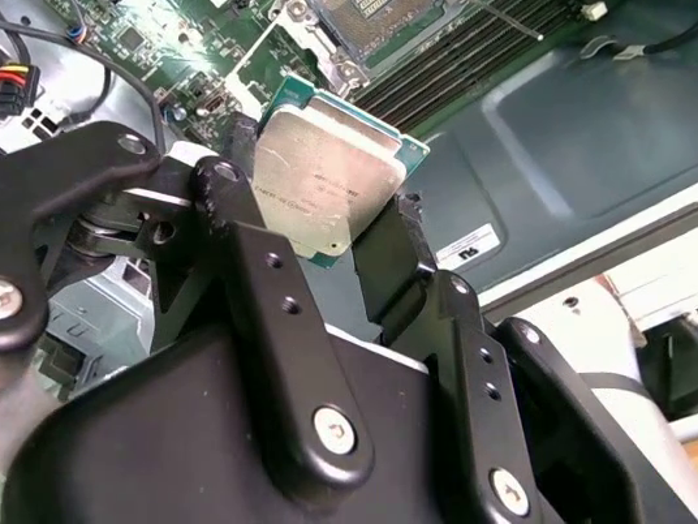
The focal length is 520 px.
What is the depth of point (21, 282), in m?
0.065
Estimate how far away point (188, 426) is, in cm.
6.2
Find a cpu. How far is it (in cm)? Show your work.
Position in the image: (328, 187)
Endpoints: (256, 139), (381, 210)
Apparent size = √((381 - 256)² + (210 - 139)²) = 144 px
Actual size ≈ 4.2 cm
Depth = focal length × actual size / apparent size = 520 × 4.2 / 144 = 15.2 cm
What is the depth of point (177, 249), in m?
0.111
